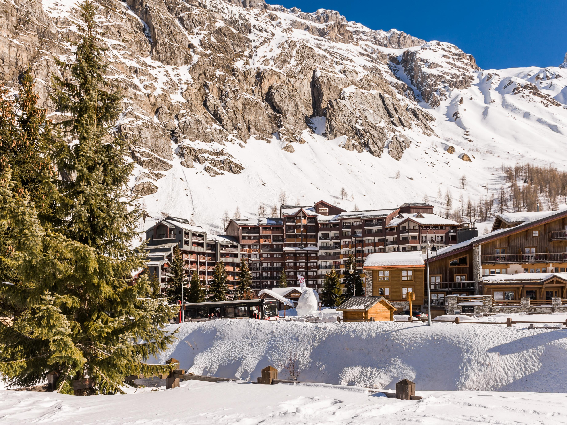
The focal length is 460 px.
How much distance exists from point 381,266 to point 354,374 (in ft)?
82.1

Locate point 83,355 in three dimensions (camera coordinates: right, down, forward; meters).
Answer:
(-6.18, 4.43, 14.43)

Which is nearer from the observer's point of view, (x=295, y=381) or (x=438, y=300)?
(x=295, y=381)

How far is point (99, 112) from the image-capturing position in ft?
54.8

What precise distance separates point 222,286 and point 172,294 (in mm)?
8290

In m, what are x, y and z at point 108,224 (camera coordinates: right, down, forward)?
(-5.74, 0.40, 15.31)

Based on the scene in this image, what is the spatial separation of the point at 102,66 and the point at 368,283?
39319 millimetres

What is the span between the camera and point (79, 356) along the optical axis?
13754 millimetres

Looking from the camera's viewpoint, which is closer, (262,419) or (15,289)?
(262,419)

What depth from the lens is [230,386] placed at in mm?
15266

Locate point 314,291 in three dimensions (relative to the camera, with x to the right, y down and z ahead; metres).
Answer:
(3.41, 8.68, 50.66)

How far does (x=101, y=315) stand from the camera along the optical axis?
50.0 ft

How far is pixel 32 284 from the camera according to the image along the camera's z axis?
1406cm

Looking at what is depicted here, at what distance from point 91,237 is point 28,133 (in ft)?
20.4

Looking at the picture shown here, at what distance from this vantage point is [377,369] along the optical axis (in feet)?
84.3

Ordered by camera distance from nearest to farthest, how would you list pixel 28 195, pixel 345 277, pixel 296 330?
pixel 28 195 < pixel 296 330 < pixel 345 277

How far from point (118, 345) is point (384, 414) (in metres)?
8.24

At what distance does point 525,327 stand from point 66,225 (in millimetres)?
23035

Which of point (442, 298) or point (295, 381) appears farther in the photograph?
point (442, 298)

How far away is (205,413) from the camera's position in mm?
10892

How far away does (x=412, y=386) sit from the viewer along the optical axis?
1197cm

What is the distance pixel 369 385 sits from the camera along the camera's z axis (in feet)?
81.8

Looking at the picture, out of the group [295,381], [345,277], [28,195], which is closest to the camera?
[28,195]
